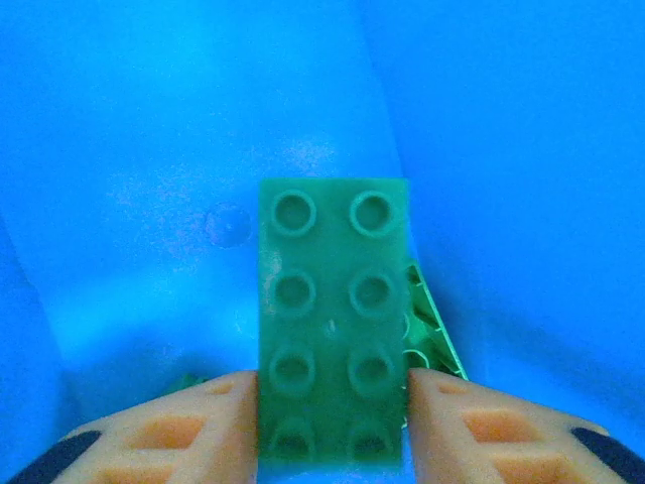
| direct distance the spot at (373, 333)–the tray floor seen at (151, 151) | 93 mm |
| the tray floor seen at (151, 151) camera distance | 126 mm |
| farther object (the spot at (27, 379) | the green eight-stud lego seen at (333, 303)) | the spot at (27, 379) |
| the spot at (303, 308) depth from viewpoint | 81 mm |
